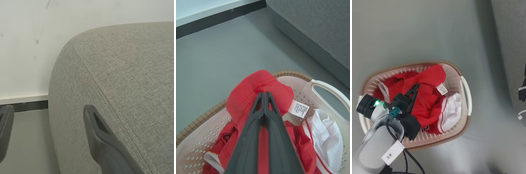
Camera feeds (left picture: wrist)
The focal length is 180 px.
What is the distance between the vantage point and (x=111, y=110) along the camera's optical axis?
0.623ft

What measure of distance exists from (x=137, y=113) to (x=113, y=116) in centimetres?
2.4

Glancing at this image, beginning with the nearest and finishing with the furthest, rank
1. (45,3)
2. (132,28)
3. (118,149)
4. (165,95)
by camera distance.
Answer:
1. (118,149)
2. (165,95)
3. (132,28)
4. (45,3)

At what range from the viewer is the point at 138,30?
0.31 meters

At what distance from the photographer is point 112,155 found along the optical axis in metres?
0.08

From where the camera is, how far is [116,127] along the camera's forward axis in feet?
0.57

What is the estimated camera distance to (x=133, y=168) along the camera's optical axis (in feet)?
0.23

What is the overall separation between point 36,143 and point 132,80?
37.9cm

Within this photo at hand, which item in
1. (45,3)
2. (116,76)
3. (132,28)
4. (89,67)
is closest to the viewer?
(116,76)

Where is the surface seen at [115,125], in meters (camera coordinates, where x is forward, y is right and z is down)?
(0.178, 0.028, 0.038)

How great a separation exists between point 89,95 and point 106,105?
0.03m

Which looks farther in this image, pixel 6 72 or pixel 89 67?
pixel 6 72

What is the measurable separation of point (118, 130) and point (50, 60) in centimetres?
36.3

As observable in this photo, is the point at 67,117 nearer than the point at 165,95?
No

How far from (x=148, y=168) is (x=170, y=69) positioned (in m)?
0.12

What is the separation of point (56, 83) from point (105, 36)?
0.12 meters

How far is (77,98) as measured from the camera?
0.24 metres

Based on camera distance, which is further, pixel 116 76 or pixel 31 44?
pixel 31 44

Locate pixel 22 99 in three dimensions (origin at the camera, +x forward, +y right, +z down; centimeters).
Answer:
(52.0, -20.0, 3.6)

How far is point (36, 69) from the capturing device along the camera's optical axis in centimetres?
48.9

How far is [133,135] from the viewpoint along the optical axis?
162 mm

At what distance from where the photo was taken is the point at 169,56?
0.772 ft

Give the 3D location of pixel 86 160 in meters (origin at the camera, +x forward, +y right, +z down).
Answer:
(0.194, 0.000, 0.083)
